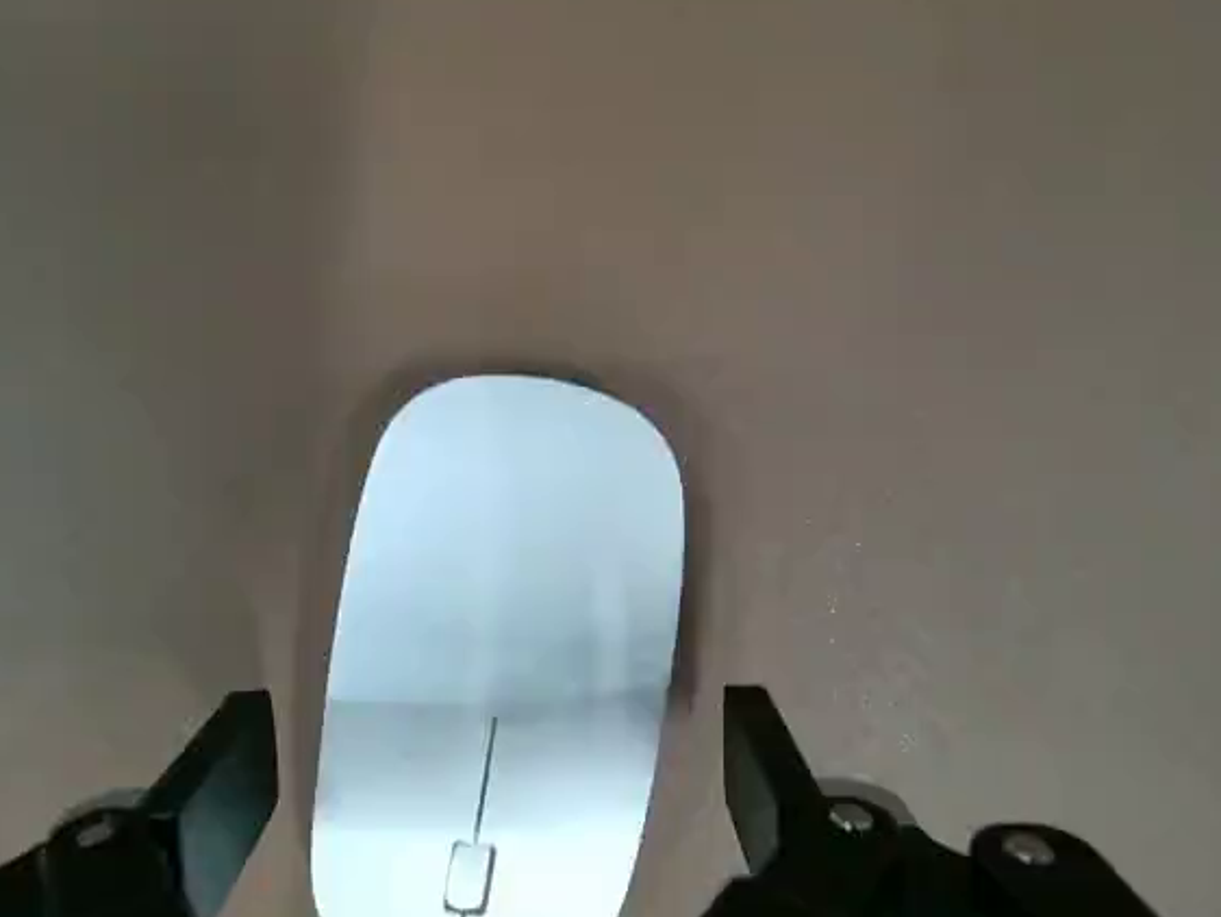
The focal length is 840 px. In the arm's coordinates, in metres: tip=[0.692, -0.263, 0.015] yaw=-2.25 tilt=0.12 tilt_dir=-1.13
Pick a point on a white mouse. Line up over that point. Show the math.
White mouse: pixel (509, 611)
Where the gripper would land: (506, 702)
Gap right in the image ≈ 0.001 m
Gap up in the image ≈ 0.019 m
Image right, in the arm's axes = (cos(yaw), sin(yaw)) = (cos(-2.25), sin(-2.25)) = (-0.628, -0.778)
Image up, in the arm's axes = (-sin(yaw), cos(yaw)) = (0.778, -0.628)
Move = gap right · image right + gap up · image up = 0.001 · (-0.628, -0.778) + 0.019 · (0.778, -0.628) = (0.014, -0.013) m
Target = tip + move = (0.692, -0.263) + (0.014, -0.013) = (0.706, -0.276) m
Distance to move = √(0.014² + (-0.013)²) = 0.019 m
Lined up before the move (within 0.02 m)? 0.019 < 0.02, so yes
